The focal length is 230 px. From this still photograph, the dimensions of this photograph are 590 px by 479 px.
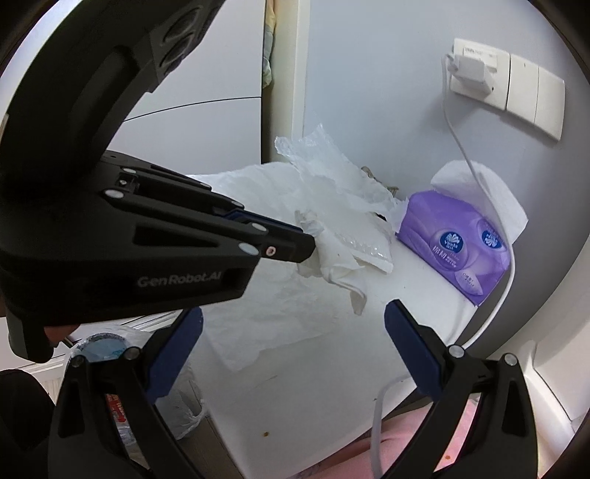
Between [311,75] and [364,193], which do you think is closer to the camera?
[364,193]

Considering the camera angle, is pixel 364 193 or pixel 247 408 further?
pixel 364 193

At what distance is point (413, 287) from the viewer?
7.73 inches

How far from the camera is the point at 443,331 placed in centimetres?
15.7

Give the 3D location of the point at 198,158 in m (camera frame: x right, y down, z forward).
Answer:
(-0.212, -0.196, 0.455)

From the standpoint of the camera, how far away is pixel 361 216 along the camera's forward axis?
0.746 feet

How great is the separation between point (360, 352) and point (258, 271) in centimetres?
10.7

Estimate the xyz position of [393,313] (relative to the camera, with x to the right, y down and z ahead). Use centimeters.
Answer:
(5.0, 3.4, 10.0)

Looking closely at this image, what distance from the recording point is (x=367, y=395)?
11.8 centimetres

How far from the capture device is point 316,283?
19.4 centimetres

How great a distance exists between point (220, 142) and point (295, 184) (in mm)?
346

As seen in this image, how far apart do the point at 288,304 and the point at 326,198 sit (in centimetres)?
11.3

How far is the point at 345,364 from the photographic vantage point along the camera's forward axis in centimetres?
13.7

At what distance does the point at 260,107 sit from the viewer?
0.459m

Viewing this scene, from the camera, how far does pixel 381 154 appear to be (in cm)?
34.5

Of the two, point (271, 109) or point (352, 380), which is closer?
point (352, 380)

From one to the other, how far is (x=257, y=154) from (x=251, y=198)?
14.77 inches

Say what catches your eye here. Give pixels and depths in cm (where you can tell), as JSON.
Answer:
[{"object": "bagged bin", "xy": [110, 346]}, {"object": "crumpled tissue", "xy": [337, 264], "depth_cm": 12.4}]
